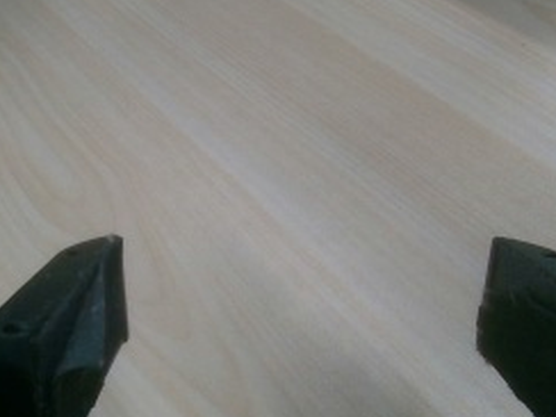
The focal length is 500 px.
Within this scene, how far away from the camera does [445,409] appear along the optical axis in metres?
0.133

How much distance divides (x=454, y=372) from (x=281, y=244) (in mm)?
64

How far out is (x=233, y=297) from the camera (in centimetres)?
15.4

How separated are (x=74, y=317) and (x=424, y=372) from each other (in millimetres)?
102

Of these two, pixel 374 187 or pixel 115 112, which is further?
pixel 115 112

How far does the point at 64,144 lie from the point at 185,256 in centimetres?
7.6

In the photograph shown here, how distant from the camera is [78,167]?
188 millimetres

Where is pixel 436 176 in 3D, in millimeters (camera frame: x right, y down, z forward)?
(54, -11, 174)

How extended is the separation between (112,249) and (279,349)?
0.072 meters

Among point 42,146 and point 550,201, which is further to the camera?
point 42,146

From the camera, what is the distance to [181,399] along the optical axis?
13.8 centimetres

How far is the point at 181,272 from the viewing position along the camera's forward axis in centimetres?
16.0

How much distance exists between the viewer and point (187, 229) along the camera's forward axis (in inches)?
6.67

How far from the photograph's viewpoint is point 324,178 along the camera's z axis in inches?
6.97

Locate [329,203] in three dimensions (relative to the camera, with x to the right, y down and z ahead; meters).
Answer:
(0.017, -0.001, 0.171)

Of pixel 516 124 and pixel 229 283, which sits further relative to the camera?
pixel 516 124

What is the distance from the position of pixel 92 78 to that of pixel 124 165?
0.055 meters

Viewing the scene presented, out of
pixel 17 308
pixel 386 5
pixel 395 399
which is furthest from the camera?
pixel 386 5

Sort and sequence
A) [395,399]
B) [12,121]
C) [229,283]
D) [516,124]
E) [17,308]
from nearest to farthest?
[17,308] < [395,399] < [229,283] < [516,124] < [12,121]

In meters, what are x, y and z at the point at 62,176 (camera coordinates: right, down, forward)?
(-0.083, -0.012, 0.187)

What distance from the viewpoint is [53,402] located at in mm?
65

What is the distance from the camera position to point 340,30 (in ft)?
0.722
